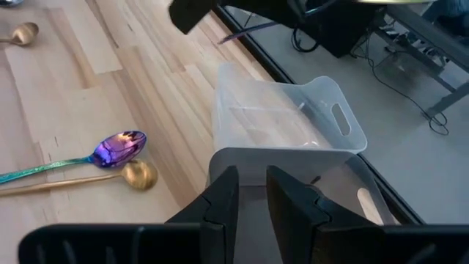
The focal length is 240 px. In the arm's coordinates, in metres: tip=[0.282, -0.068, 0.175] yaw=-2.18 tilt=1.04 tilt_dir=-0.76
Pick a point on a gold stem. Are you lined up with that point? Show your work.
Gold stem: at (45, 186)
Where the gripper would land if it went straight down: (196, 255)
Gap right in the image: about -0.168 m
Gap up in the image: about 0.054 m
Image right, in the arm's axes = (cos(yaw), sin(yaw)) = (cos(-2.18), sin(-2.18)) = (-0.572, -0.820)
Image up, in the arm's axes = (-sin(yaw), cos(yaw)) = (0.820, -0.572)
Move = gap right * image right + gap up * image up = -0.168 * (-0.572, -0.820) + 0.054 * (0.820, -0.572) = (0.140, 0.107) m
New position = tip + move = (0.282, -0.068) + (0.140, 0.107) = (0.422, 0.039) m
Distance to move = sqrt(0.140^2 + 0.107^2) = 0.176 m
Lined up (within 0.02 m)? 0.176 >= 0.02, so no
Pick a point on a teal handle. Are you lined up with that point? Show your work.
Teal handle: at (66, 162)
Where the gripper would land if it went straight down: (196, 255)
Gap right in the image: about -0.159 m
Gap up in the image: about 0.085 m
Image right, in the arm's axes = (cos(yaw), sin(yaw)) = (cos(-2.18), sin(-2.18)) = (-0.572, -0.820)
Image up, in the arm's axes = (-sin(yaw), cos(yaw)) = (0.820, -0.572)
Move = gap right * image right + gap up * image up = -0.159 * (-0.572, -0.820) + 0.085 * (0.820, -0.572) = (0.161, 0.082) m
New position = tip + move = (0.282, -0.068) + (0.161, 0.082) = (0.443, 0.014) m
Distance to move = sqrt(0.161^2 + 0.082^2) = 0.181 m
Lined up (within 0.02 m)? 0.181 >= 0.02, so no
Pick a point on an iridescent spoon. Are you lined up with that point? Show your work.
Iridescent spoon: at (119, 147)
Where the gripper would land if it went straight down: (196, 255)
Gap right in the image: about -0.105 m
Gap up in the image: about 0.103 m
Image right, in the arm's axes = (cos(yaw), sin(yaw)) = (cos(-2.18), sin(-2.18)) = (-0.572, -0.820)
Image up, in the arm's axes = (-sin(yaw), cos(yaw)) = (0.820, -0.572)
Move = gap right * image right + gap up * image up = -0.105 * (-0.572, -0.820) + 0.103 * (0.820, -0.572) = (0.145, 0.027) m
New position = tip + move = (0.282, -0.068) + (0.145, 0.027) = (0.427, -0.041) m
Distance to move = sqrt(0.145^2 + 0.027^2) = 0.147 m
Lined up (within 0.02 m)? 0.147 >= 0.02, so no
